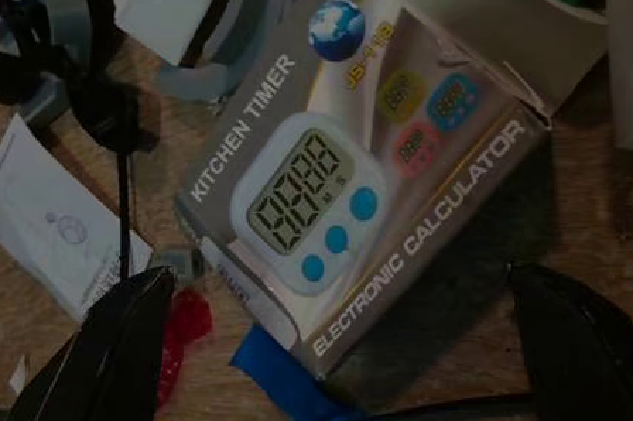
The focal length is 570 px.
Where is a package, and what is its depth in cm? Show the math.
Location: (369, 133)
Edges: (229, 281), (448, 36)
Size in pixels = √((448 - 229)² + (281 - 36)²) = 329 px
True size ≈ 7.5 cm
Distance = focal length · true size / size in pixels = 570 · 7.5 / 329 = 13.0 cm
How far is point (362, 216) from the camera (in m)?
0.123
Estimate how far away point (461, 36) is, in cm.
13.1
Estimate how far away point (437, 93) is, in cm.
11.4
